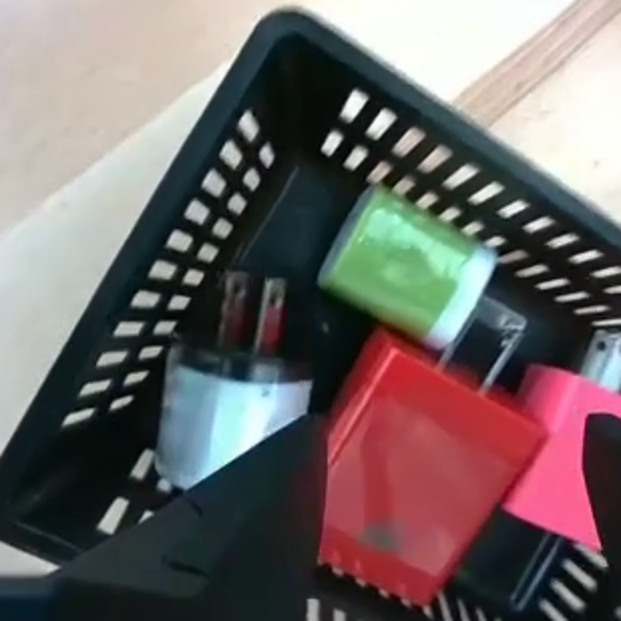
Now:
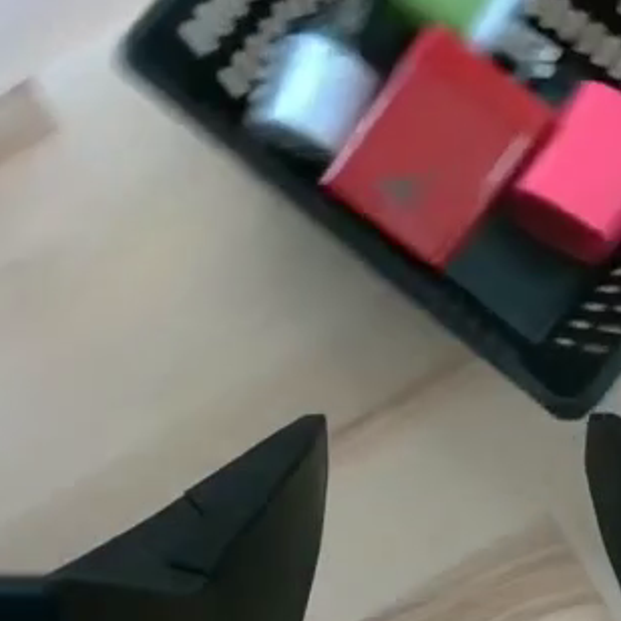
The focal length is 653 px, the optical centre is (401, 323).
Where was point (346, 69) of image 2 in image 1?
[287, 408]
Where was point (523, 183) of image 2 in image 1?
[510, 506]
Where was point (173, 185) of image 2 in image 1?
hidden
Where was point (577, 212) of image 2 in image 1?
[578, 532]
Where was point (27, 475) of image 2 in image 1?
out of view
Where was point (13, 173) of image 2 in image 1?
out of view
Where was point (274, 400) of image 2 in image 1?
out of view
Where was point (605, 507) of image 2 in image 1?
on the gripper
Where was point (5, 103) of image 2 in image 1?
out of view
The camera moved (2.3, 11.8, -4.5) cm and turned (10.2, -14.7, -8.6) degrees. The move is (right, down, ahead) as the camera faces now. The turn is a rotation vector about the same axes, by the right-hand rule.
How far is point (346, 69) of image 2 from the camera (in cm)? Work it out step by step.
Match in image 1: (287, 408)
Lens distortion: small
Without the rotation = (287, 408) rotated by (-10.2, 14.7, 8.6) degrees = (434, 522)
Disparity in y = 522 - 69 = 453 px
Pixels from centre = 522 - 323 = 199 px
Depth = (focal length * move down - pixels from centre * move ahead) / disparity = (653 * 11.8 - 199 * (-4.5)) / 453 = (7705.4 - (-895.5)) / 453 = 8600.9 / 453 = 19.0 cm
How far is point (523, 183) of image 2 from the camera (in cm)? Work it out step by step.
Match in image 1: (510, 506)
Lens distortion: small
Without the rotation = (510, 506) rotated by (-10.2, 14.7, 8.6) degrees = (666, 691)
Disparity in y = 691 - 183 = 508 px
Pixels from centre = 691 - 323 = 368 px
Depth = (focal length * move down - pixels from centre * move ahead) / disparity = (653 * 11.8 - 368 * (-4.5)) / 508 = (7705.4 - (-1656)) / 508 = 9361.4 / 508 = 18.4 cm
